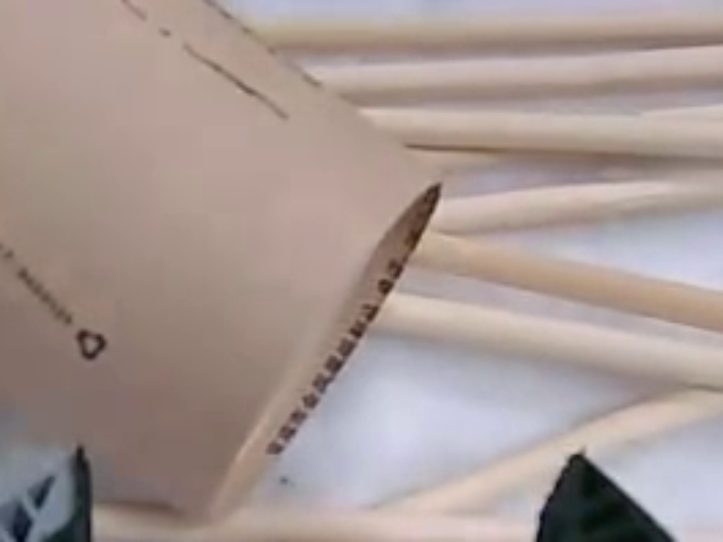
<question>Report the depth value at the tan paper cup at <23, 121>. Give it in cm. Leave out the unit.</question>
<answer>11.7</answer>
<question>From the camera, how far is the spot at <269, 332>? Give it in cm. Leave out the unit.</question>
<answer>11.6</answer>
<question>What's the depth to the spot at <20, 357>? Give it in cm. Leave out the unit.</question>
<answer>12.1</answer>
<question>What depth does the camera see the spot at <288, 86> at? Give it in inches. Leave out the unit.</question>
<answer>5.0</answer>
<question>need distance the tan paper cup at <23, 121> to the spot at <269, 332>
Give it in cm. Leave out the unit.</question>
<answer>3.1</answer>
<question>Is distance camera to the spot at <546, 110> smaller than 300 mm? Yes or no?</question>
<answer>Yes.</answer>
